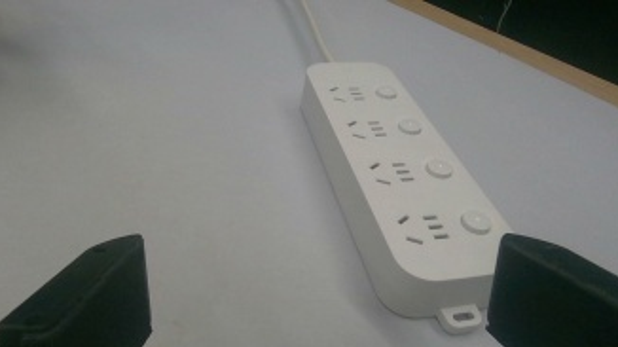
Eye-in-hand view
Is the power strip located at (427, 226) narrow enough to fit between fingers that open to 4 in? True or false?
true
which direction does the power strip located at (427, 226) have to move sideways to be centered in the pic?
left
Camera stays still; the round white button located at (474, 220) moves. Right or left to be horizontally centred?
left
